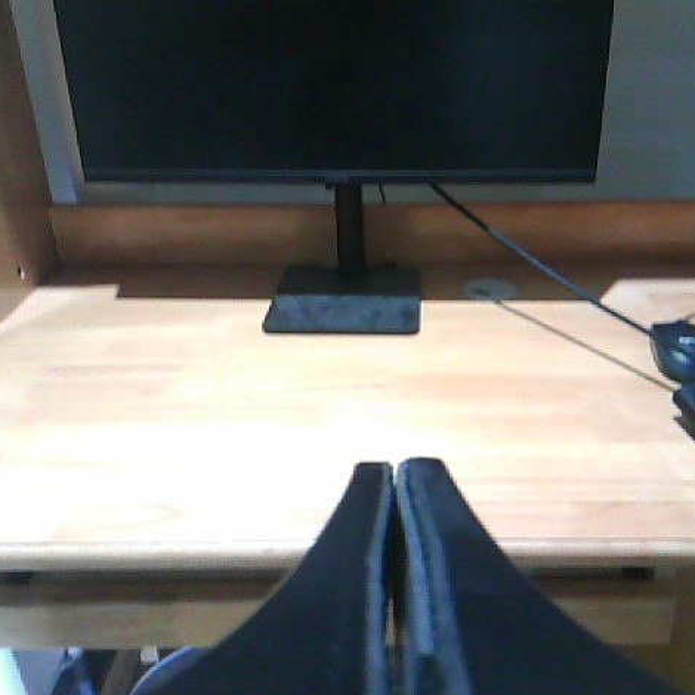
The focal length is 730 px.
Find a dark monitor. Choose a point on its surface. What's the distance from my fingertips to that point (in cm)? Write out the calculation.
Where the fingertips would meet: at (400, 515), depth ~ 12.0 cm
Dark monitor: at (343, 95), depth ~ 75.0 cm
Ahead = object depth - fingertip depth = 75.0 - 12.0 = 63.0 cm
Right of the fingertips ~ -5.8 cm
Down from the fingertips ~ -27.1 cm
Distance = sqrt(ahead**2 + right**2 + down**2) = sqrt(63.0**2 + (-5.8)**2 + (-27.1)**2) = 68.8 cm
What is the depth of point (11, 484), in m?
0.580
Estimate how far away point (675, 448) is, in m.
0.620
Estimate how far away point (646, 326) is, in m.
0.825
